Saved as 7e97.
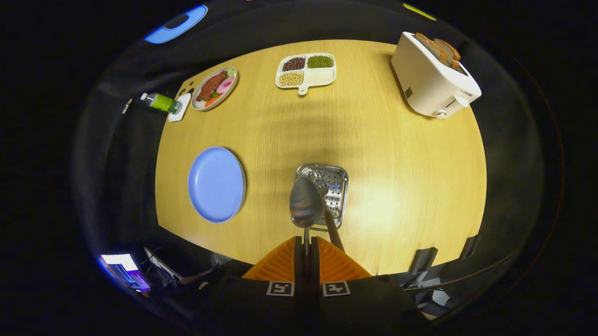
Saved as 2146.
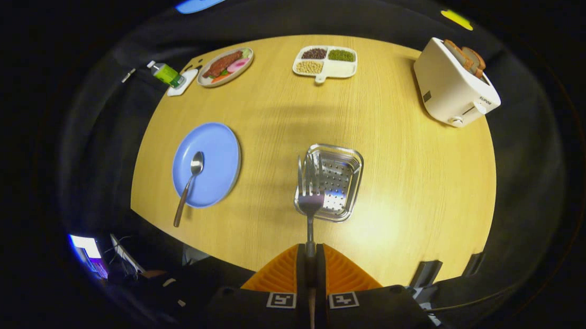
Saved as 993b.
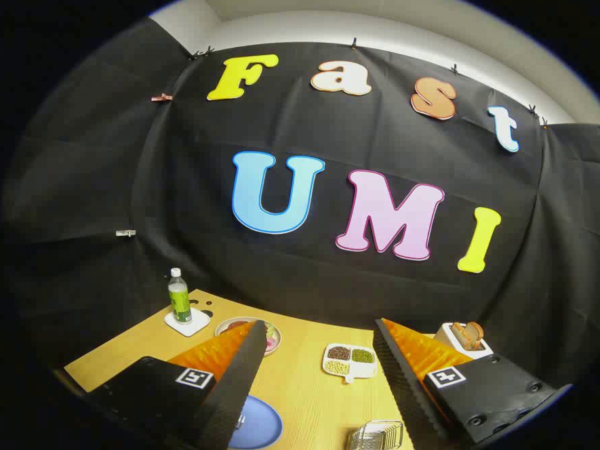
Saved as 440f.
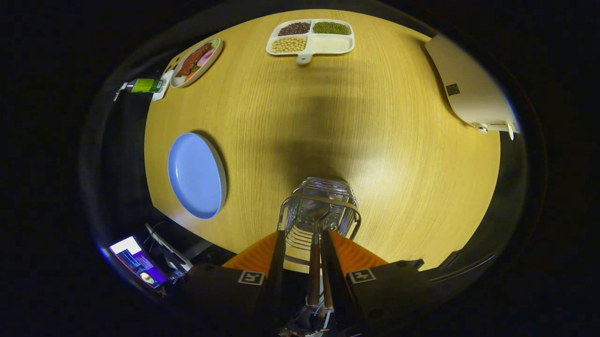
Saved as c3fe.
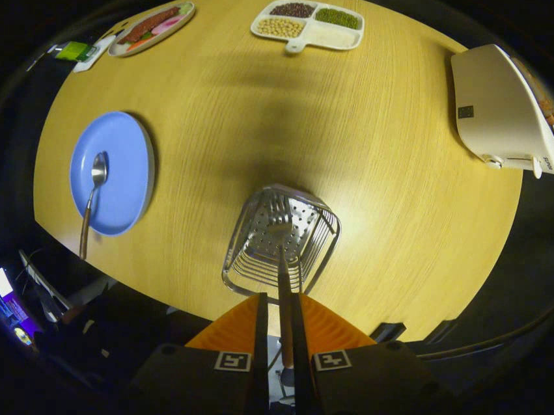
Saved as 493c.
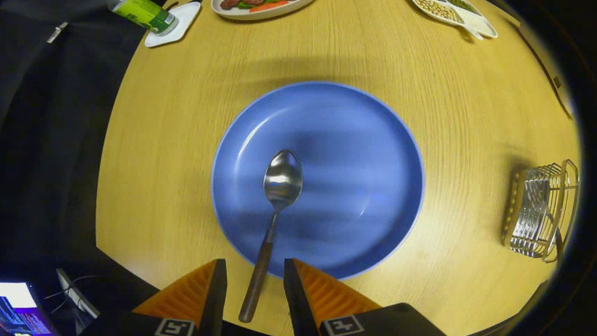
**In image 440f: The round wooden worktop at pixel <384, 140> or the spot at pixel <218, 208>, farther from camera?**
spot at pixel <218, 208>

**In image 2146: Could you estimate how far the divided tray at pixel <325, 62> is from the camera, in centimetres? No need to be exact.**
36

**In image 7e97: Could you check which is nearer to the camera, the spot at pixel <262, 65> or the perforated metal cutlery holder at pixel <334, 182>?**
perforated metal cutlery holder at pixel <334, 182>

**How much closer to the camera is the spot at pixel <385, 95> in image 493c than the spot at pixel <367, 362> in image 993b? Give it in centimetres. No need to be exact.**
27

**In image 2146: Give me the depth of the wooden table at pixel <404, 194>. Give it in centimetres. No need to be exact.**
26

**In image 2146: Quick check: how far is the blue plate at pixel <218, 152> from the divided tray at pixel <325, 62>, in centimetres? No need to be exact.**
36

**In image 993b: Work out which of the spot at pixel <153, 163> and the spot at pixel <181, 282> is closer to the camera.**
spot at pixel <181, 282>

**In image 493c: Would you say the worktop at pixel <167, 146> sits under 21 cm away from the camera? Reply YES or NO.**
NO

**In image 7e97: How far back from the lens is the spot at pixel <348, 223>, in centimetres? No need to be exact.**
29

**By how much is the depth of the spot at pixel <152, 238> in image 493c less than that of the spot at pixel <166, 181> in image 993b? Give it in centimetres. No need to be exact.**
58

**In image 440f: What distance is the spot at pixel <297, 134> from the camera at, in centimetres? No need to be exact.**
22

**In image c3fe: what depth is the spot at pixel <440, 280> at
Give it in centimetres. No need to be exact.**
25

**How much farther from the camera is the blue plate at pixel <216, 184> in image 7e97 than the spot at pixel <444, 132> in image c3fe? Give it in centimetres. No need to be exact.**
17

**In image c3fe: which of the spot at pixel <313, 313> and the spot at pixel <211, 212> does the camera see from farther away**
spot at pixel <211, 212>

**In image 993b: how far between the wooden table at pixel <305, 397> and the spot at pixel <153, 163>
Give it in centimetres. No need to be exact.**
116

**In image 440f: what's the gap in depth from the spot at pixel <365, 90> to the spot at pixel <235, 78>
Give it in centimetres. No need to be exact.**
4

